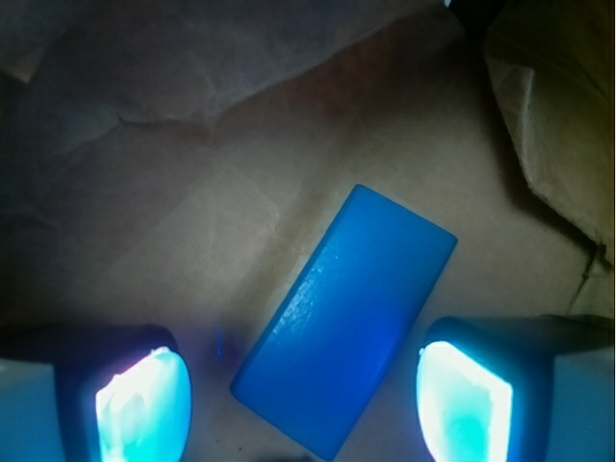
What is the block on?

The block is on a brown, paper-like surface.

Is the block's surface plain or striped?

plain

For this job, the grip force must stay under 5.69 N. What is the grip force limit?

5.69 N

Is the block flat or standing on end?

lying flat

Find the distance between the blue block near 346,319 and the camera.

Maybe 3 inches.

